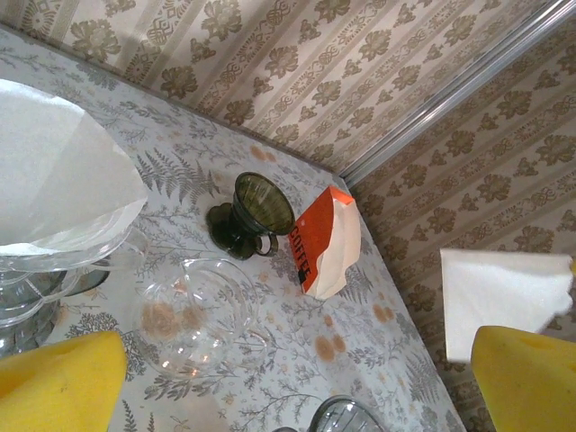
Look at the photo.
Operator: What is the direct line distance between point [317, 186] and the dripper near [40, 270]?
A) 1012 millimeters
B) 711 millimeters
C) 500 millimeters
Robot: B) 711 millimeters
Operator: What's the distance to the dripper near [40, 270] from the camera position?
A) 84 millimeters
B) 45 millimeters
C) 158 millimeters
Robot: C) 158 millimeters
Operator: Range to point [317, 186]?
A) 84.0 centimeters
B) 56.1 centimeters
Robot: A) 84.0 centimeters
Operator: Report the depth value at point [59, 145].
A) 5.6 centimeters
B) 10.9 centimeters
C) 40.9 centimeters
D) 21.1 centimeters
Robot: D) 21.1 centimeters
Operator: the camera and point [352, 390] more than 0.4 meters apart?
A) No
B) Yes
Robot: B) Yes
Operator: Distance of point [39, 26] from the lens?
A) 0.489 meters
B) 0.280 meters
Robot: A) 0.489 meters
